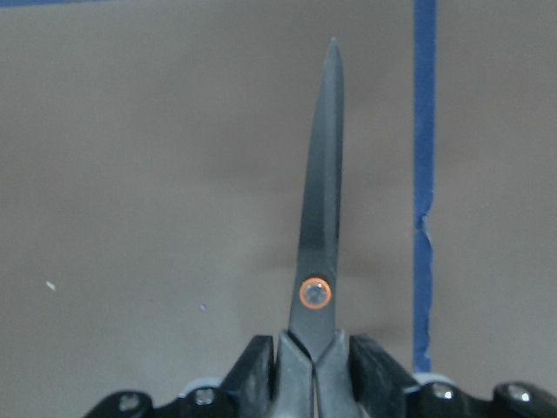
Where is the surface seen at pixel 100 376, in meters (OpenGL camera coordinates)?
(-0.092, -0.085, -0.207)

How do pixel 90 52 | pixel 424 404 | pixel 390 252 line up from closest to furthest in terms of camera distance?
pixel 424 404 < pixel 90 52 < pixel 390 252

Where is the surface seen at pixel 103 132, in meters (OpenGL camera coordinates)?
(-0.079, 0.035, -0.181)

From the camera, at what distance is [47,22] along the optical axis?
0.170 metres

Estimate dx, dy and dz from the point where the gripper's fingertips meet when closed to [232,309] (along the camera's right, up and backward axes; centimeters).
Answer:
(-3.5, 0.9, -4.0)

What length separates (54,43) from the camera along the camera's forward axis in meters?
0.172

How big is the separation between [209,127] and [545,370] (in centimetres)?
21.8

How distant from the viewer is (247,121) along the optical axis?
183mm

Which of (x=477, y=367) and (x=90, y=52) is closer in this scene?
(x=90, y=52)

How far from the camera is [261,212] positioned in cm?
19.1

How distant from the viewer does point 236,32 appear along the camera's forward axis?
17.5 centimetres

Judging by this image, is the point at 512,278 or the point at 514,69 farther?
the point at 512,278

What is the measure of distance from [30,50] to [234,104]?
0.295 ft

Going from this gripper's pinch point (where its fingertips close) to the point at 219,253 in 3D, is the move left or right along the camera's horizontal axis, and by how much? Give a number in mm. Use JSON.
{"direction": "left", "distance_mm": 41}

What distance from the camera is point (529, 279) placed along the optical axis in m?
0.206

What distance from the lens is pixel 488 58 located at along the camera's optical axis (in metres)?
0.182

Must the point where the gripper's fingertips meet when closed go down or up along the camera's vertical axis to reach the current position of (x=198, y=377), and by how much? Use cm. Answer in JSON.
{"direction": "down", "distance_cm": 2.9}

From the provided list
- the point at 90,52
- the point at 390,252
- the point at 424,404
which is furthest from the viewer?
the point at 390,252

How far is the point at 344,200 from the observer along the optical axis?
0.193m

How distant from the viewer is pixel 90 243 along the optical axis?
0.629 feet

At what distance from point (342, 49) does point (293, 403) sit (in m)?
0.143

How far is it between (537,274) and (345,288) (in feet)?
0.325

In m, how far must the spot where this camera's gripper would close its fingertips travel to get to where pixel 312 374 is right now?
0.023

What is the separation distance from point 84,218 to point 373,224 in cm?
13.7

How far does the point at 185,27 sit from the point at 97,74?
4.4 cm

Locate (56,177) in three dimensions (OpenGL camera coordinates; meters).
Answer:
(-0.102, 0.015, -0.185)

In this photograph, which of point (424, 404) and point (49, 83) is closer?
point (424, 404)
